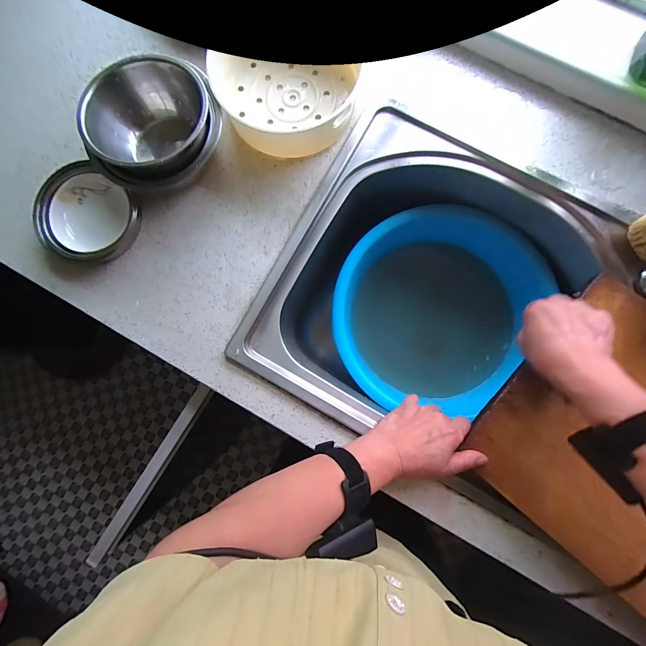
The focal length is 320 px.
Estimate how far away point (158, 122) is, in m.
0.37
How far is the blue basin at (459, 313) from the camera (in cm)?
53.6
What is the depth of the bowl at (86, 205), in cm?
43.7
